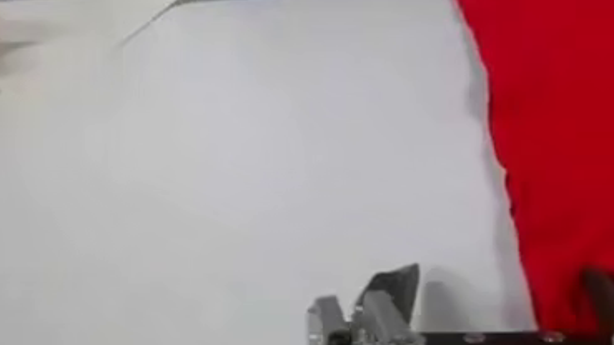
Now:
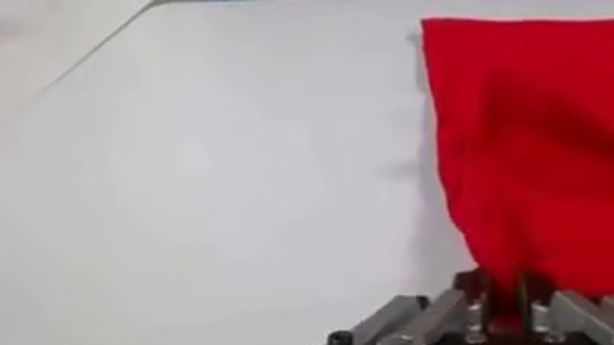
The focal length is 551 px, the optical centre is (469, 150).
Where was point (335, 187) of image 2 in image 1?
[312, 144]
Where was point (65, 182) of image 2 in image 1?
[99, 148]
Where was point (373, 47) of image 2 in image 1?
[360, 35]
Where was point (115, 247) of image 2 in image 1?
[135, 192]
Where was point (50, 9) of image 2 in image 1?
[91, 16]
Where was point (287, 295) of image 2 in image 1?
[264, 222]
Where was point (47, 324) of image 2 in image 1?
[83, 244]
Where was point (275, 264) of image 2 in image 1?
[257, 200]
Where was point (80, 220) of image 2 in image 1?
[109, 174]
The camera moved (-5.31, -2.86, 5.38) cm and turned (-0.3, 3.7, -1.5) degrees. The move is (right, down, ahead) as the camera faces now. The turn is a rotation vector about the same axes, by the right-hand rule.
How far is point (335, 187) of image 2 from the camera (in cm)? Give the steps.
Same point in image 1: (312, 144)
Lens distortion: small
Corrected for the turn = (312, 144) rotated by (0.3, -3.7, 1.5) degrees = (273, 136)
Parallax in x = 273 - 335 = -62 px
Pixels from centre = 273 - 469 = -196 px
Depth = (focal length × move right - pixels from centre × move ahead) / parallax = (551 × (-5.31) - (-196) × 5.38) / (-62) = (-2925.81 - (-1054.48)) / (-62) = -1871.33 / (-62) = 30.2 cm
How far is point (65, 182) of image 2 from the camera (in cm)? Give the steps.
Same point in image 1: (99, 148)
Lens distortion: small
Corrected for the turn = (99, 148) rotated by (0.3, -3.7, 1.5) degrees = (45, 134)
Parallax in y = 134 - 182 = -48 px
Pixels from centre = 134 - 150 = -16 px
Depth = (focal length × move down - pixels from centre × move ahead) / parallax = (551 × (-2.86) - (-16) × 5.38) / (-48) = (-1575.86 - (-86.08)) / (-48) = -1489.78 / (-48) = 31.0 cm
